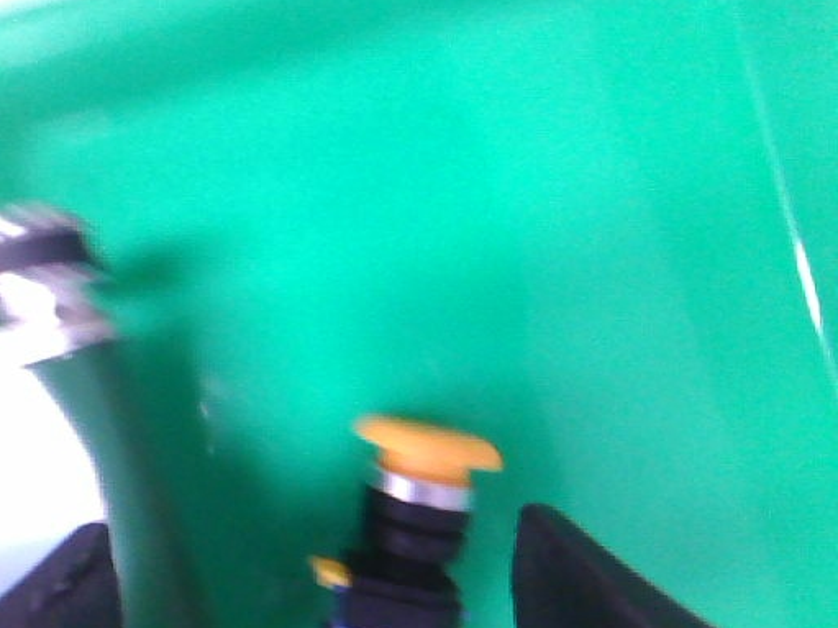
[request] Estimate the distance from the fingertips to the green tray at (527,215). Give it in centimetres. Spell it out.
[reply] sixteen centimetres
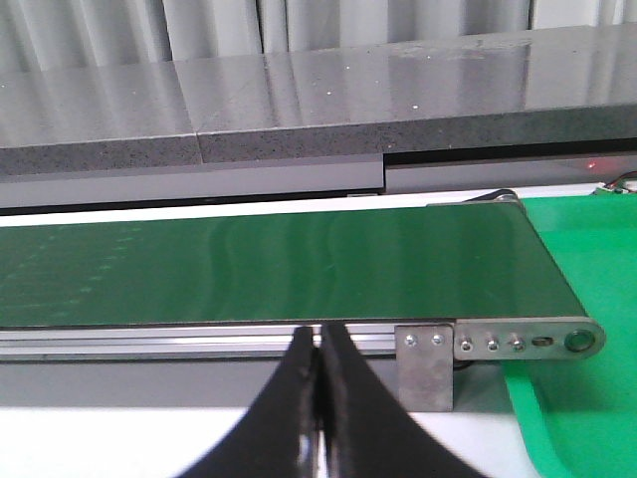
[request] Estimate the distance from the fingertips to the green conveyor belt at (474,259). Give it in centimetres. Spell it out.
[reply] twenty-five centimetres
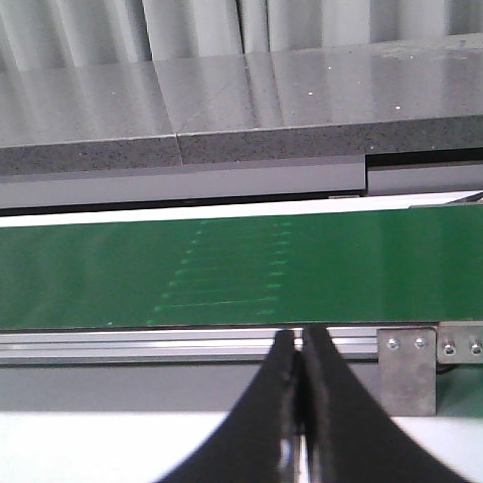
[request] Estimate the distance from the fingertips to the green conveyor belt at (439,262). Give it in centimetres. Spell it out.
[reply] twenty-five centimetres
